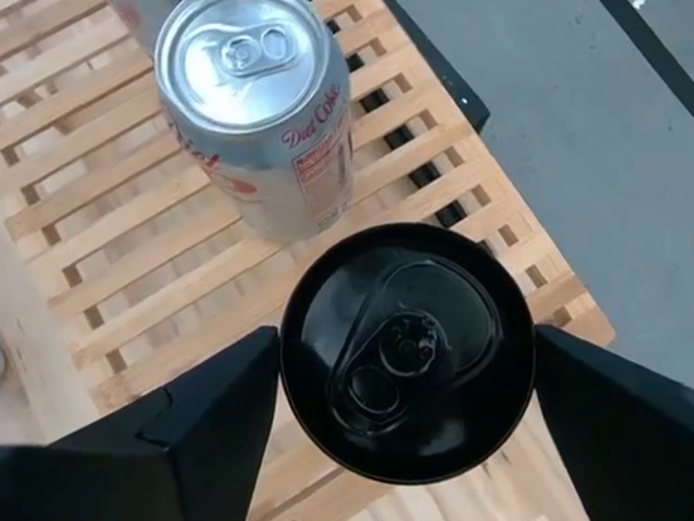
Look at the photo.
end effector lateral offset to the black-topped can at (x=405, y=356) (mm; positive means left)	2
